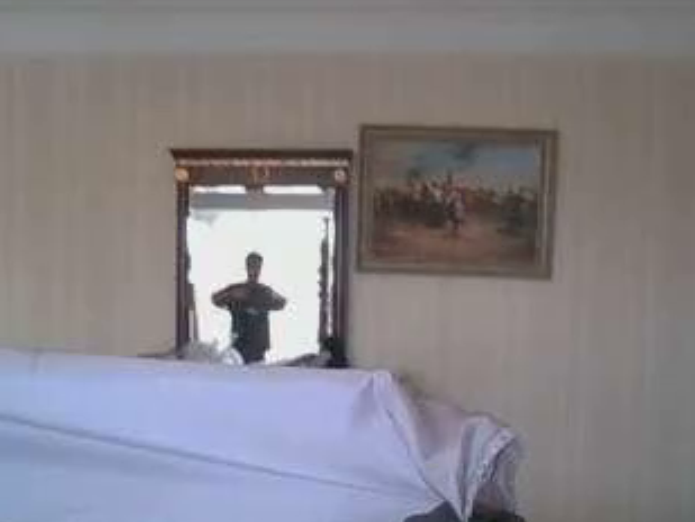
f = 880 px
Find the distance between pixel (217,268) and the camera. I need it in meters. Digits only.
3.73
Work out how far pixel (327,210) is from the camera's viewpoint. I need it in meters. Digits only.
3.68
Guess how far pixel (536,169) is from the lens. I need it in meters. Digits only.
3.61
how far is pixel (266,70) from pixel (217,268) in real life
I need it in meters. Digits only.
0.85
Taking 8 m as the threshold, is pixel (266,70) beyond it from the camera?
no
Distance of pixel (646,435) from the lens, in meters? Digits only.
3.55
